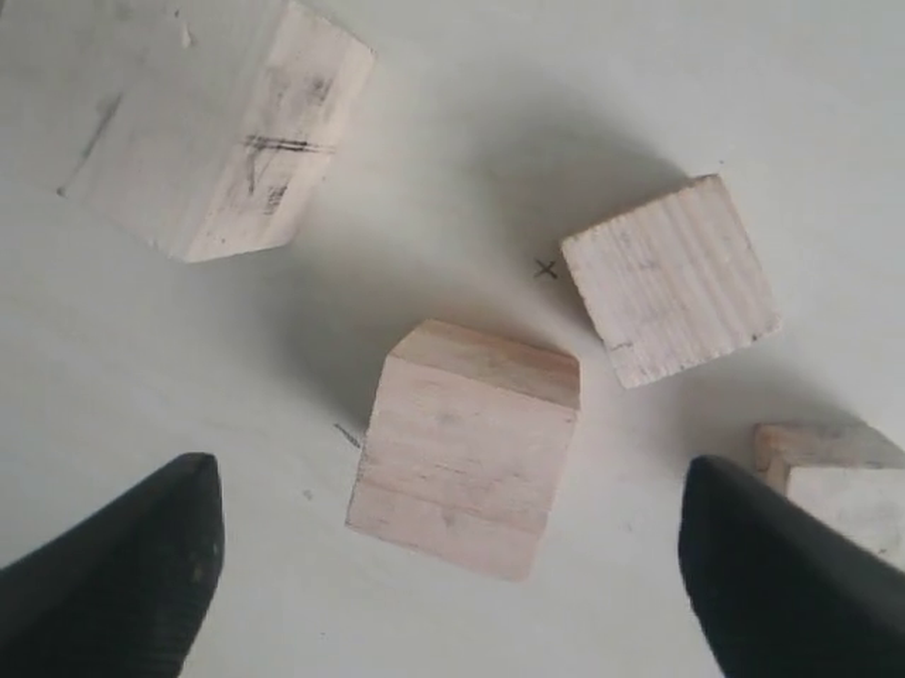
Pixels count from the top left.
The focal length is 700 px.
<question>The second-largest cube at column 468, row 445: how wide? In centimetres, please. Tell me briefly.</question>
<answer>Close to 6.0 centimetres.</answer>
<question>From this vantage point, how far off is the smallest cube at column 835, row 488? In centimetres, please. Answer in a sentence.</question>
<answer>The camera is 21.6 centimetres from the smallest cube at column 835, row 488.</answer>
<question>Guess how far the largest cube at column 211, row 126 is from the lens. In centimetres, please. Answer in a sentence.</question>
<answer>I'd say 19.3 centimetres.</answer>
